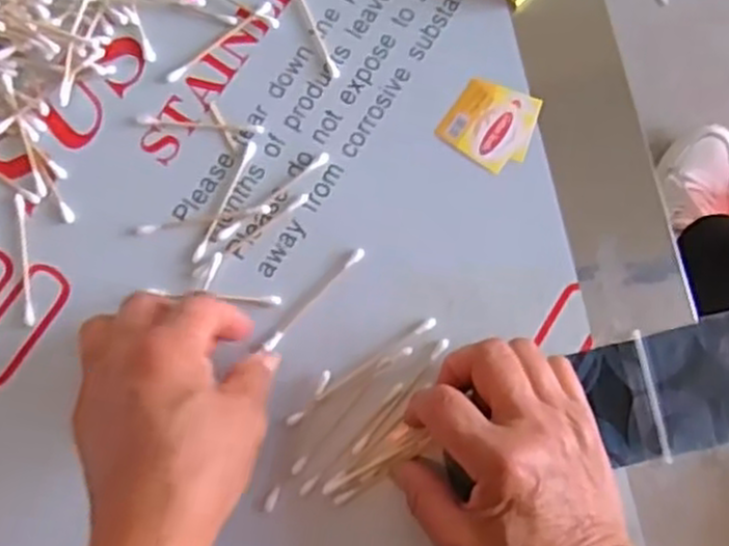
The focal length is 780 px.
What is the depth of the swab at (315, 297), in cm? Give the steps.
Opposite edges: (360, 248), (260, 352)
Real size ≈ 7.7 cm
Size in pixels = √((360 - 260)² + (352 - 248)²) = 144 px
Distance = focal length · real size / size in pixels = 780 · 7.7 / 144 = 41.7 cm
